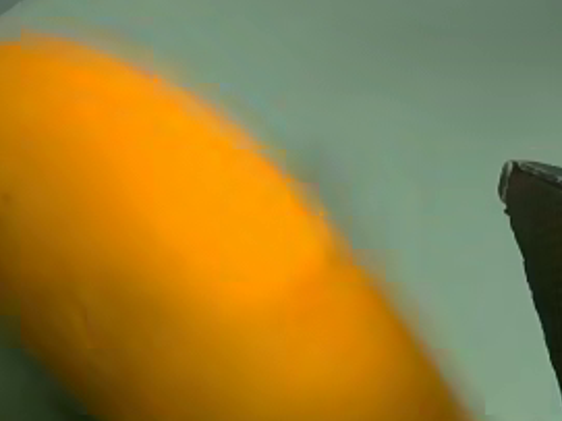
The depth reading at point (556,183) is 0.10 m.
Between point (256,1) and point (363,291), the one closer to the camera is point (363,291).
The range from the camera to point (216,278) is 0.11 m.
